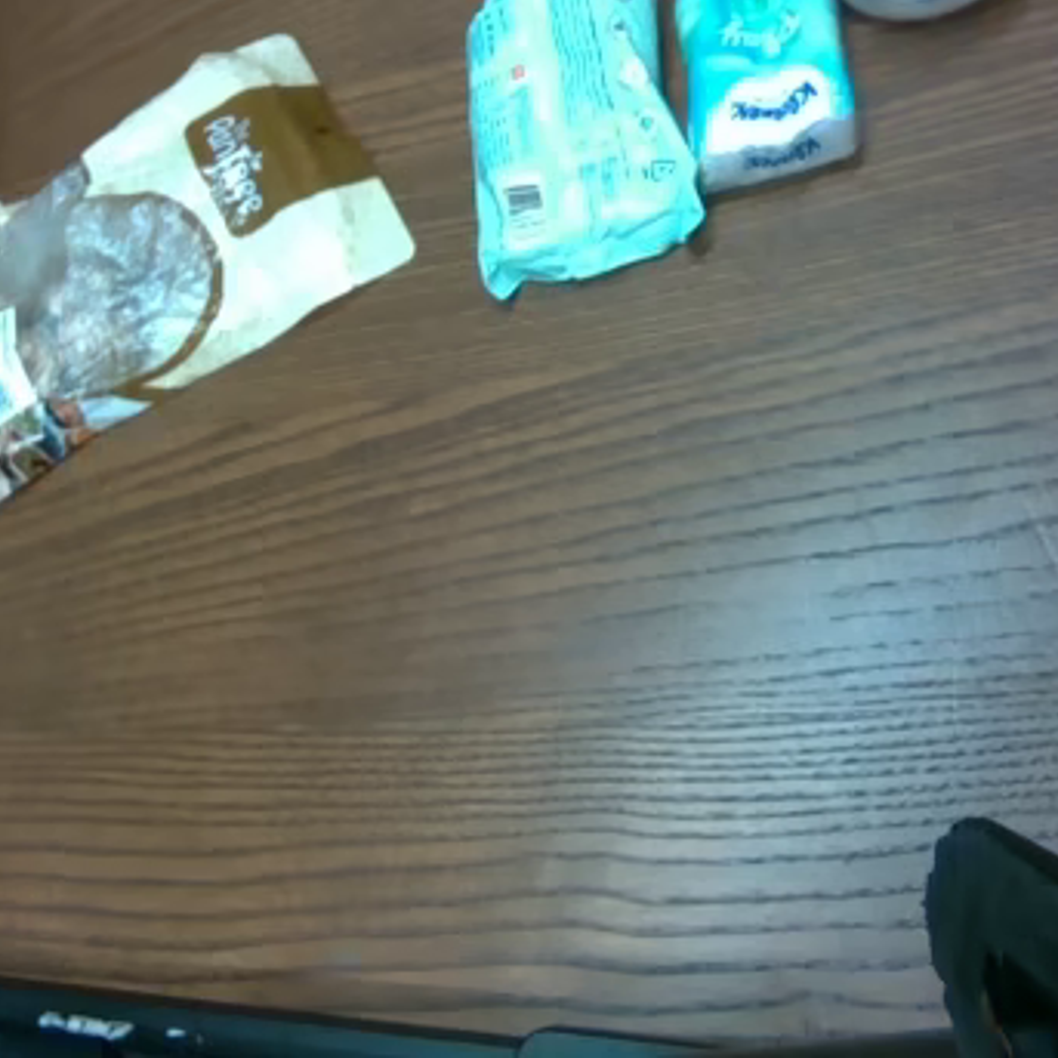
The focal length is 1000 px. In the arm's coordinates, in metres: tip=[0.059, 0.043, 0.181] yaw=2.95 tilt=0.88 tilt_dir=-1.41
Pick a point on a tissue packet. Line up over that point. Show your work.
Tissue packet: at (772, 103)
Going straight down, the gripper lands at: (735, 891)
Gap right in the picture ≈ 0.036 m
Gap up in the picture ≈ 0.234 m
Picture right, in the arm's axes = (cos(yaw), sin(yaw)) = (cos(2.95), sin(2.95)) = (-0.982, 0.190)
Picture up, in the arm's axes = (-sin(yaw), cos(yaw)) = (-0.190, -0.982)
Move = gap right * picture right + gap up * picture up = 0.036 * (-0.982, 0.190) + 0.234 * (-0.190, -0.982) = (-0.080, -0.223) m
New position = tip + move = (0.059, 0.043) + (-0.080, -0.223) = (-0.021, -0.180) m
Length of the move = sqrt((-0.080)^2 + (-0.223)^2) = 0.237 m
Lined up before the move (within 0.02 m)? 0.237 >= 0.02, so no
